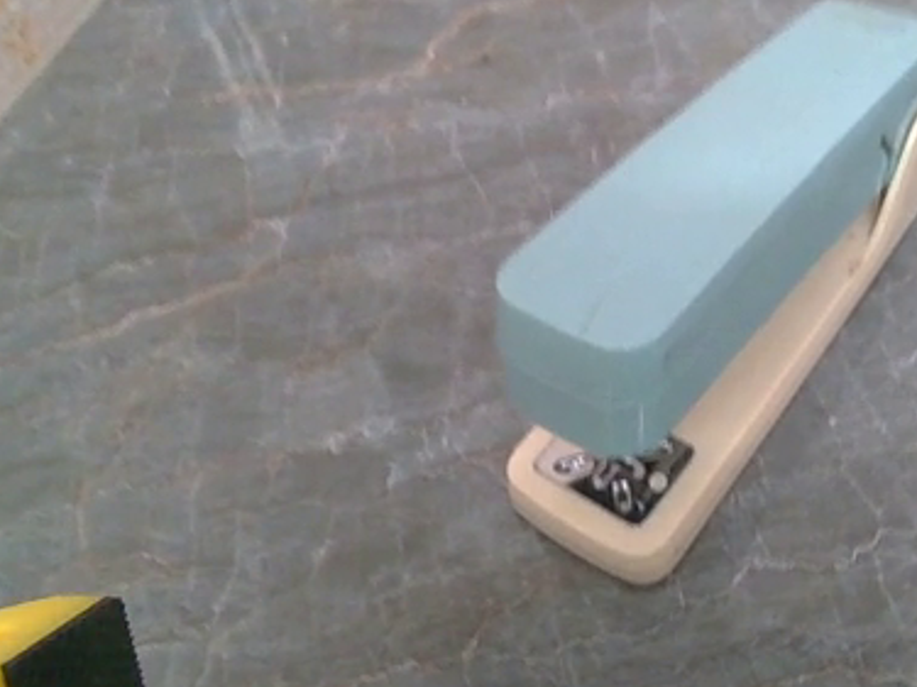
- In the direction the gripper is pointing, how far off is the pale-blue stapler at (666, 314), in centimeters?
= 6.7
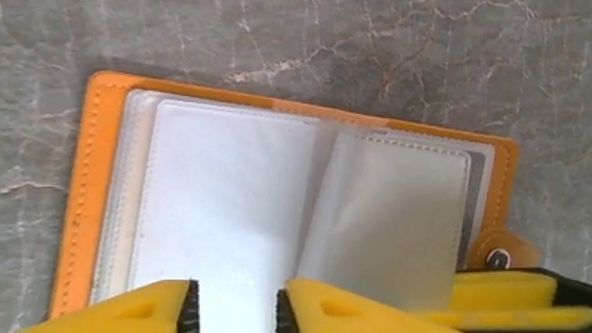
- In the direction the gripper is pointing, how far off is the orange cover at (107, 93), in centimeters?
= 8.5
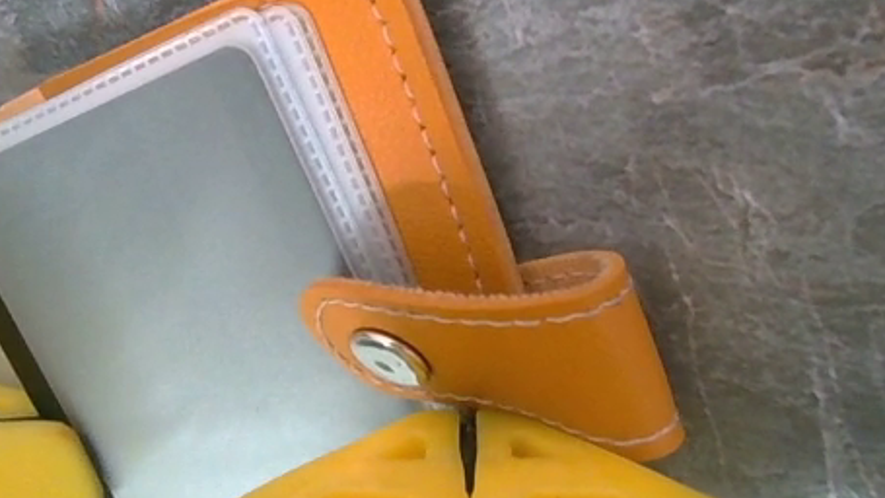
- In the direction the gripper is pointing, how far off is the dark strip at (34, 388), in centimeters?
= 2.0
